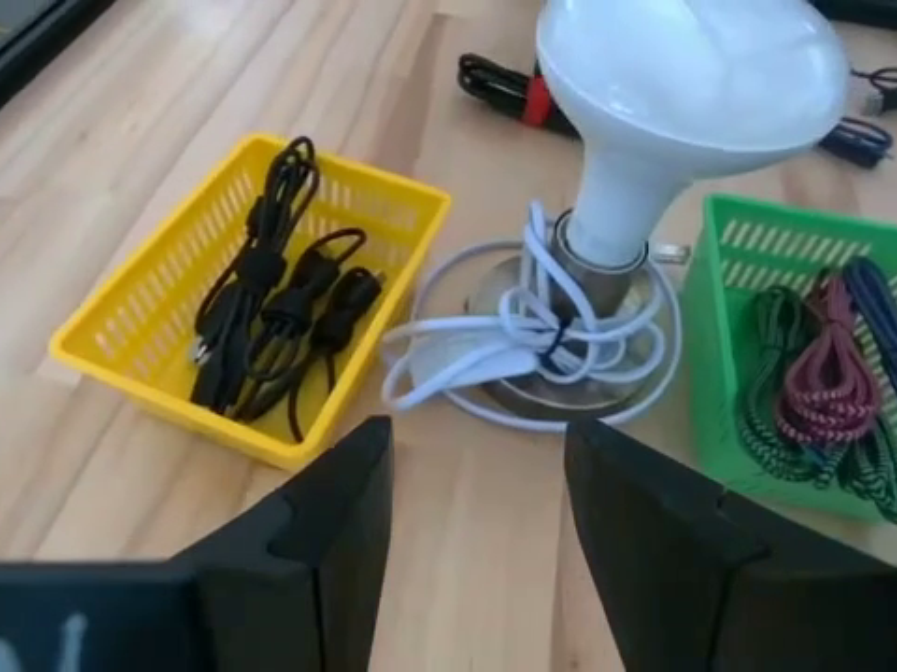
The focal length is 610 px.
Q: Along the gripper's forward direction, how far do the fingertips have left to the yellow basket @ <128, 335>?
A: Approx. 146 millimetres.
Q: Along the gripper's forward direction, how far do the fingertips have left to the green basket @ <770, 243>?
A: Approx. 226 millimetres.
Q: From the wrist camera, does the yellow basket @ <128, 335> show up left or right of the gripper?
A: Left, that's it.
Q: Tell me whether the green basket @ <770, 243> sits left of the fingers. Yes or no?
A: No.
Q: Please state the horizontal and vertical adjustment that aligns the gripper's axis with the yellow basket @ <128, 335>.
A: You'd move 140 millimetres left and 30 millimetres down.
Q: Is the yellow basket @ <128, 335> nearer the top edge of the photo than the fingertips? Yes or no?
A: Yes.
